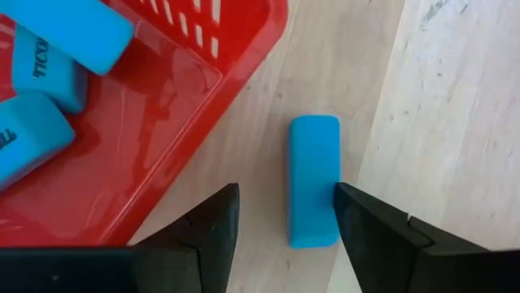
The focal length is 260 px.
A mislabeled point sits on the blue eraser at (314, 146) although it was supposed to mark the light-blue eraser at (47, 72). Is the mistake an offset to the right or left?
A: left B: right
B
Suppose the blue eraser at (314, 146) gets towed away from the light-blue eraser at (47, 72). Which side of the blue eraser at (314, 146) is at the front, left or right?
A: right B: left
A
